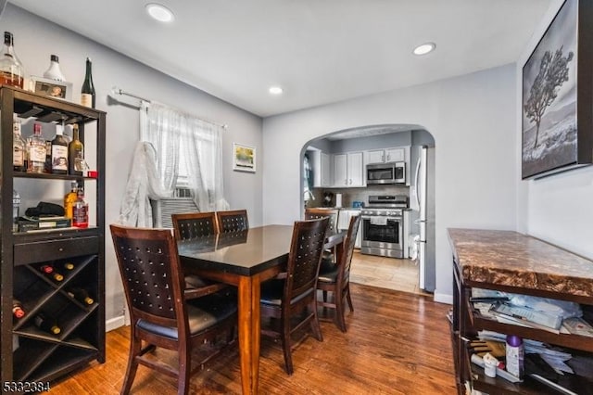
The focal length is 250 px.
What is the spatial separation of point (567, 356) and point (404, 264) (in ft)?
11.2

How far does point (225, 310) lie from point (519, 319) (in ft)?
4.65

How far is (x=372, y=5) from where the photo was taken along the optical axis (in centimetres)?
174

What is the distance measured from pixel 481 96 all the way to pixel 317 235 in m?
2.43

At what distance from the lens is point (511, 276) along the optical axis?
3.18ft

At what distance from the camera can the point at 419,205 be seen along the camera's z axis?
3180 mm

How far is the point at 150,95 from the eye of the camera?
262 centimetres

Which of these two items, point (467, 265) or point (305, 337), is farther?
point (305, 337)

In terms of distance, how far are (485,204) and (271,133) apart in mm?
3068

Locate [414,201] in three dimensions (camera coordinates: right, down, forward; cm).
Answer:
(234, 8, 496)

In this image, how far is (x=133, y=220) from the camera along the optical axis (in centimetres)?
238

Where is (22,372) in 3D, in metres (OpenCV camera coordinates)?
(-1.57, 1.00, 1.44)

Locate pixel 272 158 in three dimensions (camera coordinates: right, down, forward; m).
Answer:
(-0.39, -0.65, 4.17)

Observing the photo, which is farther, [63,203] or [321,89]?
[321,89]

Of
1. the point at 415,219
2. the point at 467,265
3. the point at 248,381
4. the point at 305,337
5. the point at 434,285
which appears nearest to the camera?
the point at 467,265

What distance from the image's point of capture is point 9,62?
152 centimetres

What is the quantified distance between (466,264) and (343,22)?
1875 mm

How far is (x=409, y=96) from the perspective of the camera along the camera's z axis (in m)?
3.06

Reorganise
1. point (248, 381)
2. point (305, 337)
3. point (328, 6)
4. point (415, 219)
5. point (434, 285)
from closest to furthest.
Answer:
point (248, 381) < point (328, 6) < point (305, 337) < point (434, 285) < point (415, 219)

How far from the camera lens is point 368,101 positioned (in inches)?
132

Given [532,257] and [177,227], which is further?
[177,227]

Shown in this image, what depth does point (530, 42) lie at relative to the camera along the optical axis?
83.9 inches

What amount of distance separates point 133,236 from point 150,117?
71.5 inches
